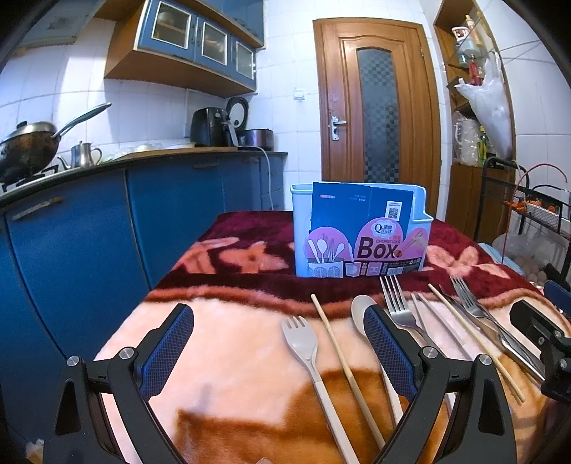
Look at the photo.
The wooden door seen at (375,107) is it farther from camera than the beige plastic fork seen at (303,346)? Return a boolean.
true

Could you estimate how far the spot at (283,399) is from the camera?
around 120mm

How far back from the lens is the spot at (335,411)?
around 105mm

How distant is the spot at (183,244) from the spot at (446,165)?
around 1640mm

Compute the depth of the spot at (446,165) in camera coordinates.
around 1133mm

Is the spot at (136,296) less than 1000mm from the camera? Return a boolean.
true

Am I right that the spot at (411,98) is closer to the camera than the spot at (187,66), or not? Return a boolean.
false

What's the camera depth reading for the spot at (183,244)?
around 757mm

